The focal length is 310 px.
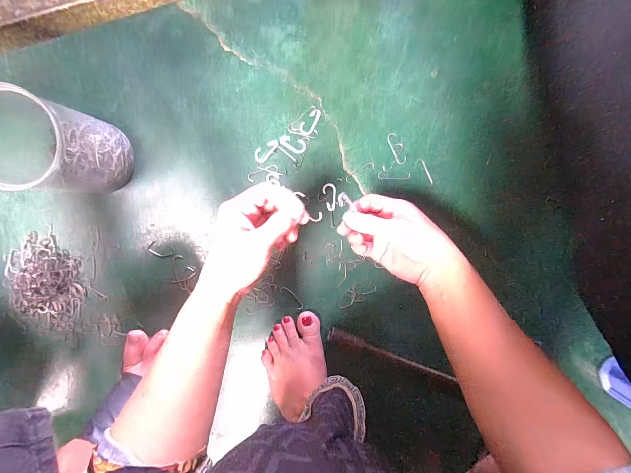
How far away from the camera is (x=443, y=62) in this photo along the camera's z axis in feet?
1.35

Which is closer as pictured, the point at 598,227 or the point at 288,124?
the point at 598,227

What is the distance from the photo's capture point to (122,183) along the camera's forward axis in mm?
423

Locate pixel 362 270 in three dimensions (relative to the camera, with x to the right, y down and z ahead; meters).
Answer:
(0.066, 0.048, 0.438)

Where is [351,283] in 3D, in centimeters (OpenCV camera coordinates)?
(5.1, 6.7, 44.2)

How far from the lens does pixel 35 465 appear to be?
0.939 ft

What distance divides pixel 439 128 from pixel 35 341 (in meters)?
0.66

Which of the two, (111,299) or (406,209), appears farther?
(111,299)

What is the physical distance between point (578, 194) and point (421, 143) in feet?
0.60

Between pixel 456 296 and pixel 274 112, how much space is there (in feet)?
1.05

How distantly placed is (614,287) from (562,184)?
0.12m

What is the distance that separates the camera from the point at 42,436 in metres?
0.30

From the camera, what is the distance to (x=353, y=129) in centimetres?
42.3

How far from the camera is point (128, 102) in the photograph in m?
0.43

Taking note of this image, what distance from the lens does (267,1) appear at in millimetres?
409

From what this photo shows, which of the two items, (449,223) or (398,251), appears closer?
(398,251)

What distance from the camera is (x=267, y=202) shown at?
0.31m

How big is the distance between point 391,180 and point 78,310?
0.48 m

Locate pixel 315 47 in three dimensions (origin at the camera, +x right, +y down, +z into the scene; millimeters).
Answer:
(0, -252, 416)

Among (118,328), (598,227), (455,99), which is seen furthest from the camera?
(118,328)

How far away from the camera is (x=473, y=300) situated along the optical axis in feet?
0.93

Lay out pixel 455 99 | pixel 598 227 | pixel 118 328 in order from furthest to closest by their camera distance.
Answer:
pixel 118 328 > pixel 455 99 > pixel 598 227

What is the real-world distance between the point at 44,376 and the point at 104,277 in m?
0.18
